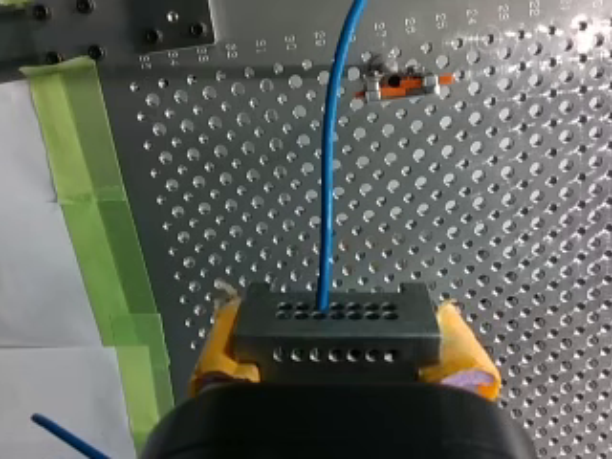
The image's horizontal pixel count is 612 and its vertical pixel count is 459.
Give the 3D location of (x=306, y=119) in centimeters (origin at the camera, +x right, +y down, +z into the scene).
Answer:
(0.1, -7.7, 40.4)

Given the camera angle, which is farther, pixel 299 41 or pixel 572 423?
pixel 572 423

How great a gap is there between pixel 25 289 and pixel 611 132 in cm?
44.9

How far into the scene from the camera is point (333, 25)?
38.5 cm

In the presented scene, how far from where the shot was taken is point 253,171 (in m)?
0.420

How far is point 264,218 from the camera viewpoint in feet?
1.404

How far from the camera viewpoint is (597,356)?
0.443m

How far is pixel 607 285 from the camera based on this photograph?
425mm

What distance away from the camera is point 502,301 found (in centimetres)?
43.5

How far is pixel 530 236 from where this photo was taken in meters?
0.418

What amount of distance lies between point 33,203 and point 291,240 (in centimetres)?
19.3

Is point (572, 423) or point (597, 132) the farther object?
point (572, 423)

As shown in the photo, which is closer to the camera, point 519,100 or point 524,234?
point 519,100

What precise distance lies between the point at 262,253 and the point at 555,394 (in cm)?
26.2

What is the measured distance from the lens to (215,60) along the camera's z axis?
15.62 inches

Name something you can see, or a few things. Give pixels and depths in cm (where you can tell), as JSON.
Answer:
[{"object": "blue cable", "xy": [327, 173]}, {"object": "black connector block", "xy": [337, 318]}, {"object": "orange clip", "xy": [398, 87], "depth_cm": 23.7}]

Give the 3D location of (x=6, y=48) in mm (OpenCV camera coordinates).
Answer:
(-205, -124, 409)

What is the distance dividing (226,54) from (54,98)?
0.412ft
